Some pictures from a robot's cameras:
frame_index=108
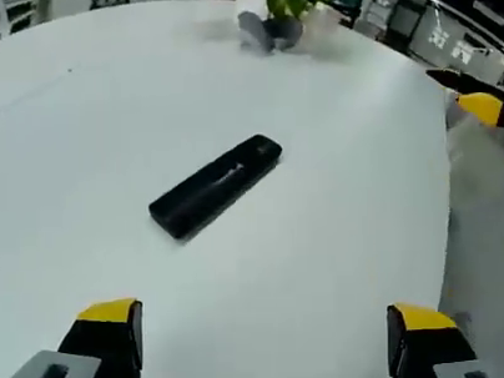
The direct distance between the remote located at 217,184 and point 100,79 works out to twenty-eight centimetres.
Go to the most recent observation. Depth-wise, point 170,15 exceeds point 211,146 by thirty-seven centimetres.
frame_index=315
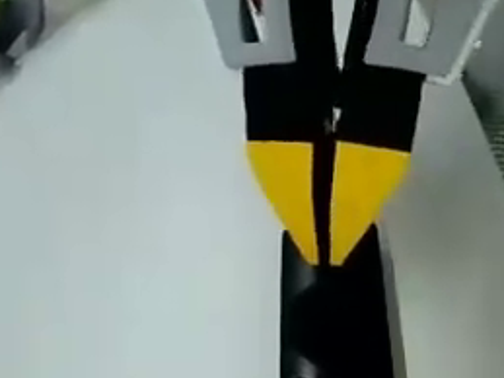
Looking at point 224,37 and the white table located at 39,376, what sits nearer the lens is point 224,37.
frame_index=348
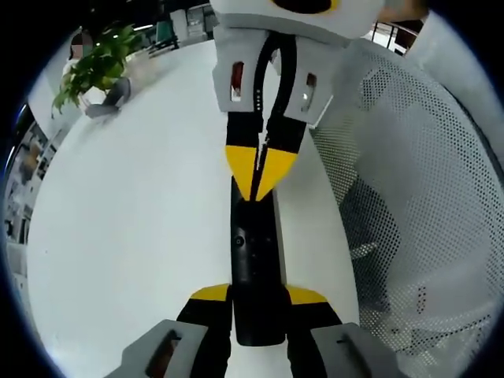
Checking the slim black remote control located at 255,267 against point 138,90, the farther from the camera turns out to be point 138,90.
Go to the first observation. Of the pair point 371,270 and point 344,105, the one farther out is point 344,105.
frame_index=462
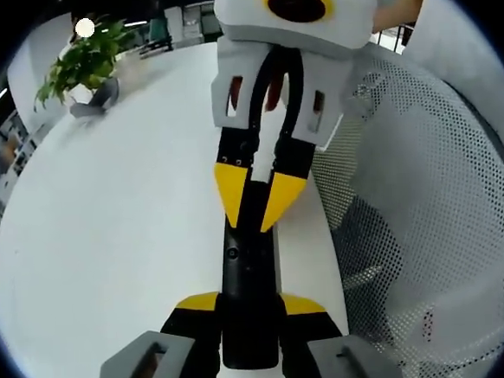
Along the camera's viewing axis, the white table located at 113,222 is sixteen centimetres out.
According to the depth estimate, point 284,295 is nine centimetres from the camera.
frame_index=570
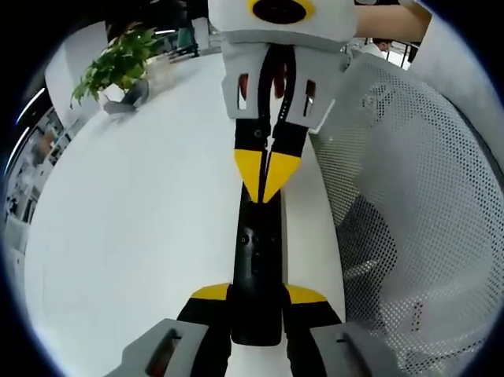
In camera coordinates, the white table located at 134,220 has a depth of sixteen centimetres.
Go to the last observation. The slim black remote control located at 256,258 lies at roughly twelve centimetres from the camera.
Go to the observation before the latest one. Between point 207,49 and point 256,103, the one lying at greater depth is point 207,49.
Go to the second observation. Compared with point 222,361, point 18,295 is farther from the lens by five centimetres.
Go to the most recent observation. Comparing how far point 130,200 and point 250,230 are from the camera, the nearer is point 250,230.
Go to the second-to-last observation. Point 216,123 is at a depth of ten centimetres.
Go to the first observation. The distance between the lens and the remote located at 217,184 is twenty-three centimetres.
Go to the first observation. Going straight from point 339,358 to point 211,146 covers twenty-three centimetres.
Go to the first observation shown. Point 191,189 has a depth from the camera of twenty-two centimetres.
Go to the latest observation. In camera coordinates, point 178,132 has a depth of twenty-four centimetres.
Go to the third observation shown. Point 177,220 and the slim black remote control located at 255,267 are nine centimetres apart.
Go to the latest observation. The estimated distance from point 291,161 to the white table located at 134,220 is nineteen centimetres.
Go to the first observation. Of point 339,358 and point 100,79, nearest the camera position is point 339,358.
